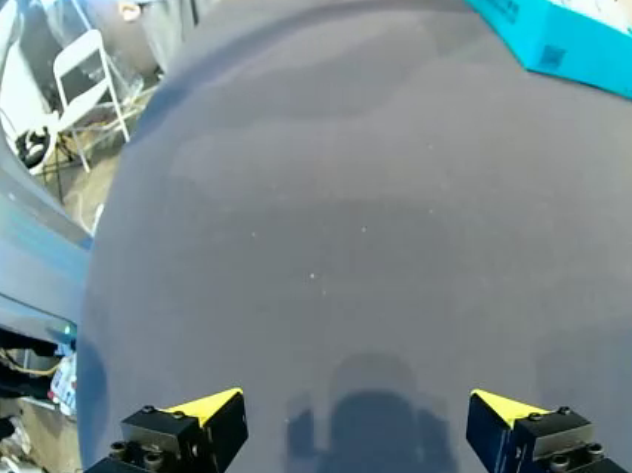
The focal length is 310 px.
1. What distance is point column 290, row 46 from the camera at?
around 46.5 centimeters
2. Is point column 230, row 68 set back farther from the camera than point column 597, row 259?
yep
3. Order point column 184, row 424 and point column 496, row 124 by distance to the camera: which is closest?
point column 184, row 424
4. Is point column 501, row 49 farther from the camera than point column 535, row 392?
yep
